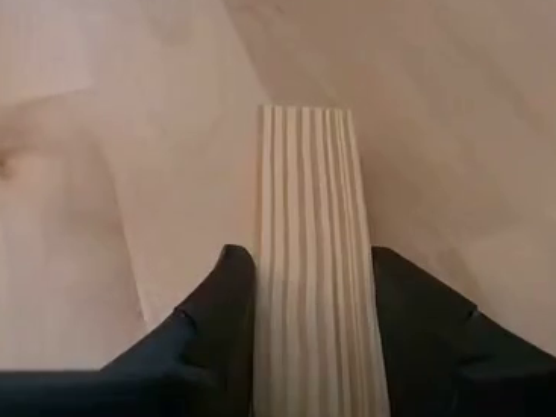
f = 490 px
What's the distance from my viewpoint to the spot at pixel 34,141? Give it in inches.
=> Seen from the camera, the spot at pixel 34,141 lies at a depth of 5.0 inches.
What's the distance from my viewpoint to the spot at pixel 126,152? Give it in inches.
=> Seen from the camera, the spot at pixel 126,152 lies at a depth of 5.0 inches.
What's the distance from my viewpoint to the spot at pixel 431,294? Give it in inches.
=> Seen from the camera, the spot at pixel 431,294 lies at a depth of 3.2 inches.
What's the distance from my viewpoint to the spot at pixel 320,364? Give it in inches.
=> Seen from the camera, the spot at pixel 320,364 lies at a depth of 3.4 inches.
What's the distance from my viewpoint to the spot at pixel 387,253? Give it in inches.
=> Seen from the camera, the spot at pixel 387,253 lies at a depth of 3.9 inches.
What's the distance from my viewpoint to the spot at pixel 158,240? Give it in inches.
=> Seen from the camera, the spot at pixel 158,240 lies at a depth of 4.6 inches.
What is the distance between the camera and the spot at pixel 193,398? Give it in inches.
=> The camera is separated from the spot at pixel 193,398 by 1.6 inches.
